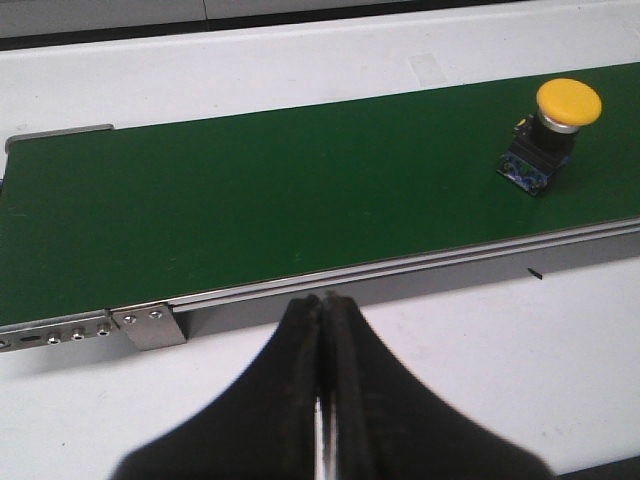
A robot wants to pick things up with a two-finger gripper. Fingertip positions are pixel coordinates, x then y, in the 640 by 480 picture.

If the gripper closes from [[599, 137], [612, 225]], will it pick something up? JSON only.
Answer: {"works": false, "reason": "slips"}

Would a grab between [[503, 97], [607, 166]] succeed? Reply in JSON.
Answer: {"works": true}

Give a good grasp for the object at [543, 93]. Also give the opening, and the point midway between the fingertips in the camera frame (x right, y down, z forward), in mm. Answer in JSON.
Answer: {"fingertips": [[527, 90], [579, 177]], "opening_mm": 77, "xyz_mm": [150, -56, 320]}

